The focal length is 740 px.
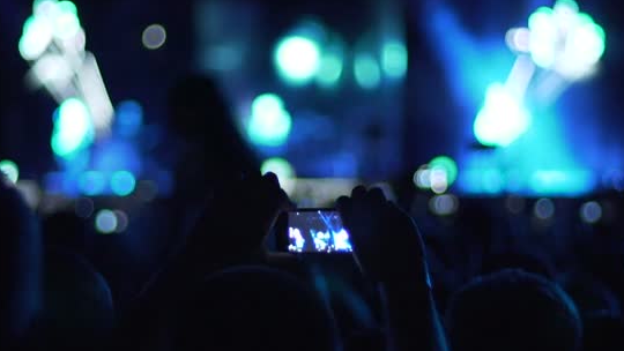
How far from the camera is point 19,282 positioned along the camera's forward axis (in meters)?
0.97

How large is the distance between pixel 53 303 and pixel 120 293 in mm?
1883

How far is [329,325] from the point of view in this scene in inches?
52.4

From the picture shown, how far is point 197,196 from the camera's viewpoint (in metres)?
3.56

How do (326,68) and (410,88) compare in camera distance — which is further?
(326,68)

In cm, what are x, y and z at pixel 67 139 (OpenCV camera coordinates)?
(-481, -72, 1452)

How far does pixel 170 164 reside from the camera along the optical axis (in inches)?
153

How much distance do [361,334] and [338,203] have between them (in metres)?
0.87

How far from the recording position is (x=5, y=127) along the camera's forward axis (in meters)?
13.9

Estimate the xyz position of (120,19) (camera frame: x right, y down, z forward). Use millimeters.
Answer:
(-3999, -3274, 15412)

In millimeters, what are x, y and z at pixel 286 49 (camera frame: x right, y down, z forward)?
(-611, -2975, 17311)

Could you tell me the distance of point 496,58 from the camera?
13.8 m

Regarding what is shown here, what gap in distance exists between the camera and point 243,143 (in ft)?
11.8

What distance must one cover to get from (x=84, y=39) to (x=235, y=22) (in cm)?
360

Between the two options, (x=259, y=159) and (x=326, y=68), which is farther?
(x=326, y=68)

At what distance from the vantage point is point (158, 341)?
146cm

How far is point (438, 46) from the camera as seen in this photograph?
570 inches

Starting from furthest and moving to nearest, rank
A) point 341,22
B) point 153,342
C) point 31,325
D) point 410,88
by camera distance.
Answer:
point 341,22, point 410,88, point 153,342, point 31,325

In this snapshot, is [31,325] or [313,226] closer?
[31,325]

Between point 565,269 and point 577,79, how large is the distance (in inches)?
353

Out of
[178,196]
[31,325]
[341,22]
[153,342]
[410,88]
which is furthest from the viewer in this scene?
[341,22]

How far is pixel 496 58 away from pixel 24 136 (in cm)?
924

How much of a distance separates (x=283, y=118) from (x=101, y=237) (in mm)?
11946
